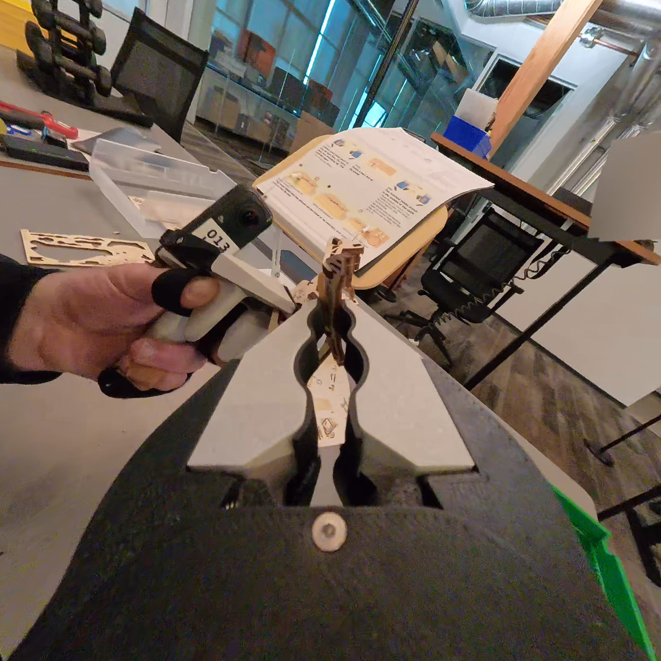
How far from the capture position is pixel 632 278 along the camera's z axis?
3.381 meters

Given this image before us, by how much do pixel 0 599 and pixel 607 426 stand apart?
168.10 inches

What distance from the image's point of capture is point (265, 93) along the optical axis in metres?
4.929

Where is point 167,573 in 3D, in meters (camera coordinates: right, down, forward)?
(-0.025, 0.037, 0.045)

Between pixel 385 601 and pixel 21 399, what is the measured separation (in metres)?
0.393

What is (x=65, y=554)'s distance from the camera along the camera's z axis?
224 millimetres

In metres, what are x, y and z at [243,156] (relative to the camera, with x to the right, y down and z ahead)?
(-1.326, -2.651, 4.434)

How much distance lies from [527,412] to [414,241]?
2546 mm

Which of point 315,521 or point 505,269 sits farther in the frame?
point 505,269

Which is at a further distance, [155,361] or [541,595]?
[155,361]

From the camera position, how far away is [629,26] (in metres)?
2.043

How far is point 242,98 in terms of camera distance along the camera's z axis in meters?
4.731

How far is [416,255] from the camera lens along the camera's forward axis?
2754mm

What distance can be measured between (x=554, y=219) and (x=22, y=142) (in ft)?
6.572

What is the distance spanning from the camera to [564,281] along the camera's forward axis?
12.152 ft

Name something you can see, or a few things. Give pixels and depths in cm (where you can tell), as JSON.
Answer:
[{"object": "open instruction booklet", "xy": [361, 193], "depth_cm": 53.9}, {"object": "clear plastic box", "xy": [154, 178]}, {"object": "grey table", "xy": [41, 453], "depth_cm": 26.2}, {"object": "cut-out plywood sheet", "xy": [83, 245], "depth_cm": 47.7}]

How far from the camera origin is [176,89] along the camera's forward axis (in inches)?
55.61
